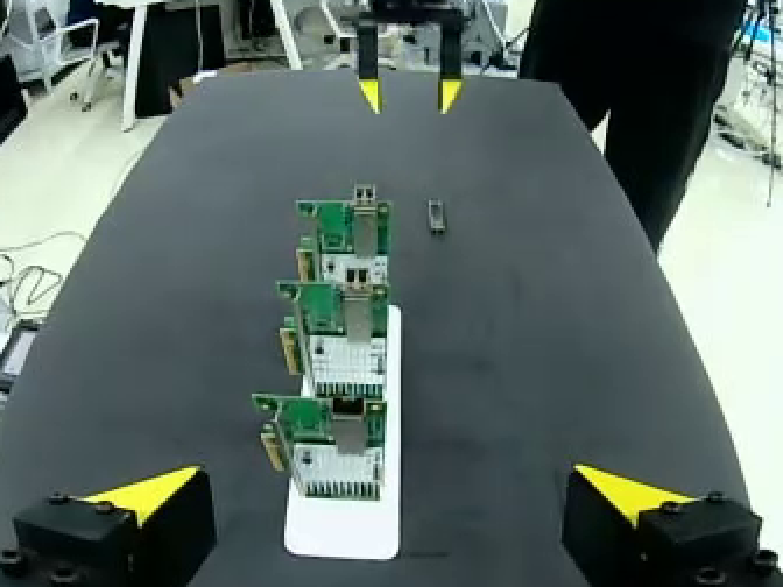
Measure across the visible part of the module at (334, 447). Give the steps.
Real size ~ 6.1 cm
Opposite edges: (264, 444), (383, 450)
Size in pixels = sqrt((383 - 264)**2 + (450 - 444)**2) = 119 px
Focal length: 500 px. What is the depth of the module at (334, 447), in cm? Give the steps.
Depth = focal length * real size / size in pixels = 500 * 6.1 / 119 = 25.6 cm
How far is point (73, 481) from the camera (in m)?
0.321
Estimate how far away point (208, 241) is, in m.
0.514
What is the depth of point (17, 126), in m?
2.438
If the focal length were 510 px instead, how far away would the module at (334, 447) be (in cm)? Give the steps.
Depth = focal length * real size / size in pixels = 510 * 6.1 / 119 = 26.1 cm
